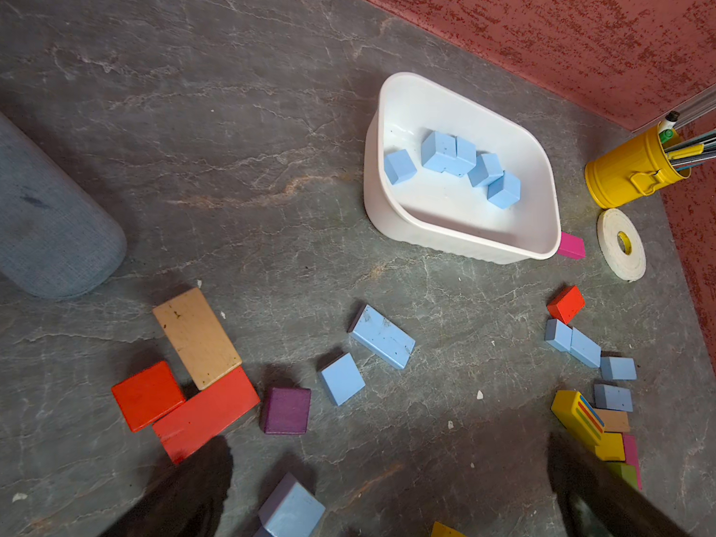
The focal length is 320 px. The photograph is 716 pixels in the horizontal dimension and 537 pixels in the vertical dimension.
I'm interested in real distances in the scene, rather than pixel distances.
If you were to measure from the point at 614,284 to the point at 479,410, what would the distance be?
354 mm

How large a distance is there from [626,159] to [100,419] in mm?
695

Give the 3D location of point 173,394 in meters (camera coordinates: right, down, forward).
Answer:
(-0.114, 0.074, 0.215)

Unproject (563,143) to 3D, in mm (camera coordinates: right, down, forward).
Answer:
(366, -208, 537)

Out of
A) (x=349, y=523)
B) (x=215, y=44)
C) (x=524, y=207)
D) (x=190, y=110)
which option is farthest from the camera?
(x=524, y=207)

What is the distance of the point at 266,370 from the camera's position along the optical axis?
26.7 cm

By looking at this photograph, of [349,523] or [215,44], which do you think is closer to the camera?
[349,523]

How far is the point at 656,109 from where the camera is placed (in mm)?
642

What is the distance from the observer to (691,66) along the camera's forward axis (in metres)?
0.537

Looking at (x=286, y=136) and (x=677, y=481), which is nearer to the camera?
(x=286, y=136)

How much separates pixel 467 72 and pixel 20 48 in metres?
0.483

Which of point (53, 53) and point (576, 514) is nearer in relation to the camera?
point (576, 514)

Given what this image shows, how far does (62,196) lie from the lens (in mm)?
216

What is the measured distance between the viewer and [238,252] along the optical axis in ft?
0.926

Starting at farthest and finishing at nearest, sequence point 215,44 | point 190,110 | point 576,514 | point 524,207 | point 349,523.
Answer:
1. point 524,207
2. point 215,44
3. point 190,110
4. point 349,523
5. point 576,514

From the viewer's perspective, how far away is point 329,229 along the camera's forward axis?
31.9 cm

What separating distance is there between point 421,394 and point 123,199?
0.962ft

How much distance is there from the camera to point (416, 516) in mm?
281

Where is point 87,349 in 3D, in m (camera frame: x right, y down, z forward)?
(-0.175, 0.049, 0.230)

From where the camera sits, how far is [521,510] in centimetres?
32.2

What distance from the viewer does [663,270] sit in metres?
0.572

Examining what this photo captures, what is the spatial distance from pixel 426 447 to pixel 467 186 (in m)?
0.291

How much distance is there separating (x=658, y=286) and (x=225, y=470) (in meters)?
0.753
